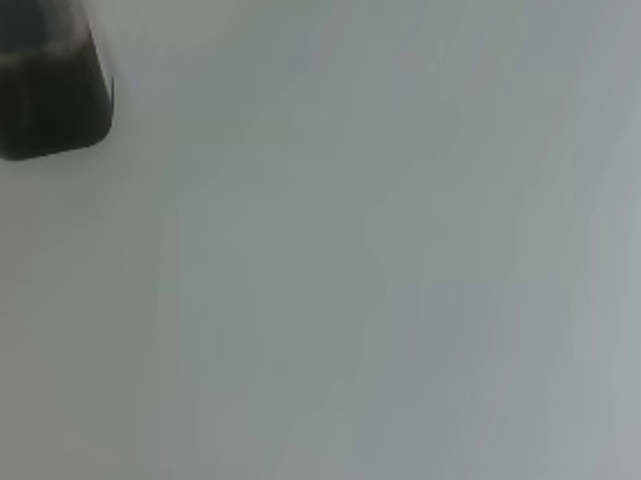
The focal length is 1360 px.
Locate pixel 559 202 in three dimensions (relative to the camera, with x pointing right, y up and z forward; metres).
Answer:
(0.067, 0.011, 0.376)

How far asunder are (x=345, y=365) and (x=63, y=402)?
0.07 meters

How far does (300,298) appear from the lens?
35.6cm

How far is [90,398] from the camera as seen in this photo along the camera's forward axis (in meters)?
0.34

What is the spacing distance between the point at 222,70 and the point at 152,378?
0.337ft

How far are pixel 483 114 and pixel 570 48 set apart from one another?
4.0cm

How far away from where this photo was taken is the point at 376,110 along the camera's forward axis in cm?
39.3

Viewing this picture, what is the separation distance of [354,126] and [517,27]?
0.215ft

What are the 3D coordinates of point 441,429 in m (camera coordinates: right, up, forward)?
(0.030, -0.047, 0.334)

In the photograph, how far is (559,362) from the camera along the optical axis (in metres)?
0.35

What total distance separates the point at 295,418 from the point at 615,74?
14.9 cm

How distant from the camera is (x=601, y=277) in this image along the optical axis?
362 millimetres

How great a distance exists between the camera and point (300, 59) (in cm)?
40.3

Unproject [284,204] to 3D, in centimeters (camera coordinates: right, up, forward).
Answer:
(-1.0, 1.0, 37.3)

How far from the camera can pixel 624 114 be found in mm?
395

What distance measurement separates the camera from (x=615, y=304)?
0.36 m

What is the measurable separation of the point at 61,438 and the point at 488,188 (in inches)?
5.22

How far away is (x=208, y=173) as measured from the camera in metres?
0.38
